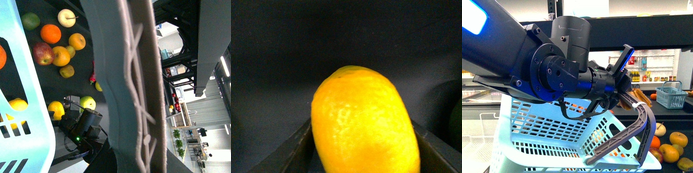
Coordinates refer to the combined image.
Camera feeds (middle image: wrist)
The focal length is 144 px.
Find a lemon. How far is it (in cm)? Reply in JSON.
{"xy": [364, 122], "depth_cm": 6.3}
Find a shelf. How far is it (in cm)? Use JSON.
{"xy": [339, 35], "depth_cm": 13.2}
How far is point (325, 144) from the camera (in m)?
0.068
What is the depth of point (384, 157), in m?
0.061
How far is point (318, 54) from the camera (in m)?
0.129
